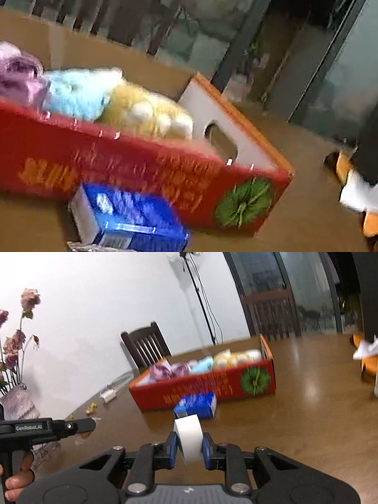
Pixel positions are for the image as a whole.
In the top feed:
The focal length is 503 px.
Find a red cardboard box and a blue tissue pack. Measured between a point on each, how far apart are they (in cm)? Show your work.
Red cardboard box: at (68, 166), depth ≈ 35.3 cm
Blue tissue pack: at (129, 225), depth ≈ 33.6 cm
Difference across the image ≈ 5.8 cm
Depth difference = 35.3 - 33.6 = 1.7 cm
Total distance = √(difference across the image² + depth difference²) = √(5.8² + 1.7²) = 6.0 cm
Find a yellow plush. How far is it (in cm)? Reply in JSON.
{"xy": [148, 110], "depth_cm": 47.5}
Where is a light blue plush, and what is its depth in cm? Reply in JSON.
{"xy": [78, 91], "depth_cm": 45.4}
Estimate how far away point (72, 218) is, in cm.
36.0
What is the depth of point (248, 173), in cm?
40.4
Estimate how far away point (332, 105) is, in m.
2.678
